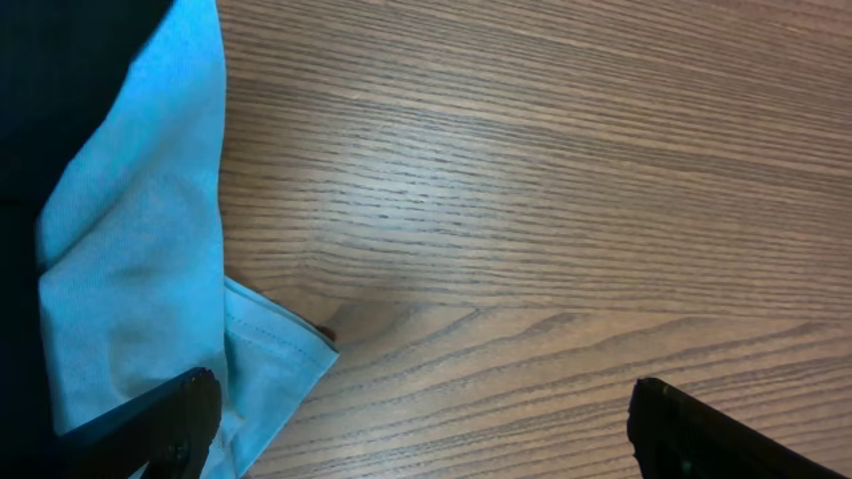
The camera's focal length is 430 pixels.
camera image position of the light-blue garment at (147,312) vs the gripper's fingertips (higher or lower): higher
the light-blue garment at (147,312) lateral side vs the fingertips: left
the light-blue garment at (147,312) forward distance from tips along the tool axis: 6 cm
